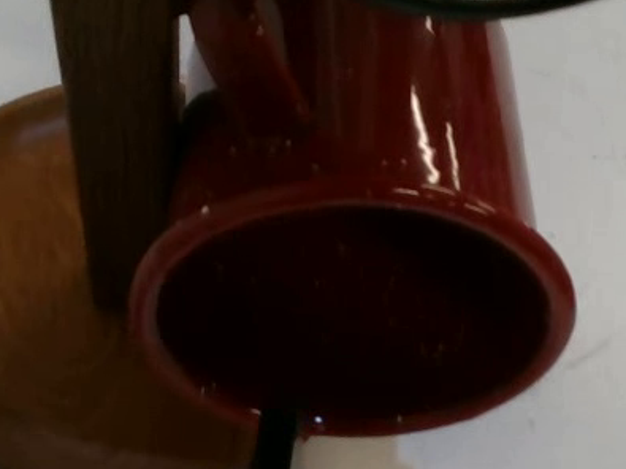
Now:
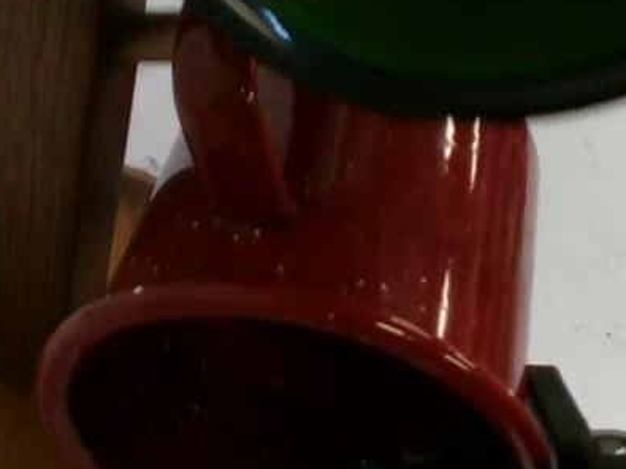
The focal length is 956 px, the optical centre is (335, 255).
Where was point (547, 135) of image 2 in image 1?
out of view
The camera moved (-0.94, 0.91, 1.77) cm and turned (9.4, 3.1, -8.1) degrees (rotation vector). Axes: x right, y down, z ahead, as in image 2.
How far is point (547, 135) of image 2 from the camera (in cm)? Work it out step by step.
In image 1: out of view, so can't triangulate
Depth ≈ 41.3 cm
